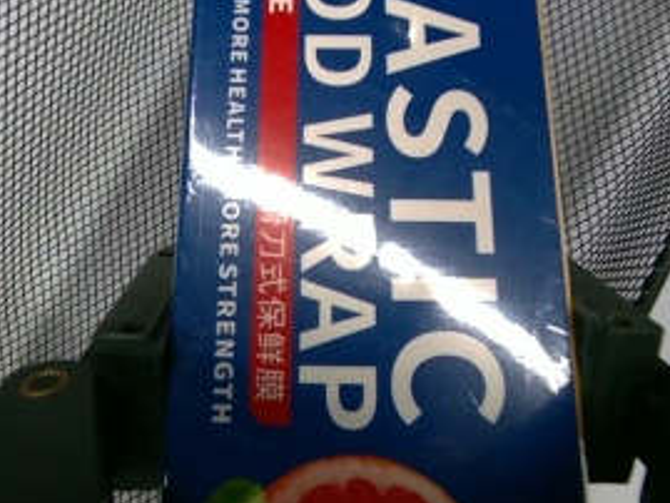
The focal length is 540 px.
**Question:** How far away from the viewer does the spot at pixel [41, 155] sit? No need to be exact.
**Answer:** The depth is 21 cm.

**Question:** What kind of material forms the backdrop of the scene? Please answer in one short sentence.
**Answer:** The backdrop is a dark mesh netting with a pale surface visible through it.

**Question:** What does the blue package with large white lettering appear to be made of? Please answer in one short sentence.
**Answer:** It appears to be made of glossy printed cardboard.

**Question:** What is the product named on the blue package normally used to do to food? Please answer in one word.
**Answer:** Wrapping

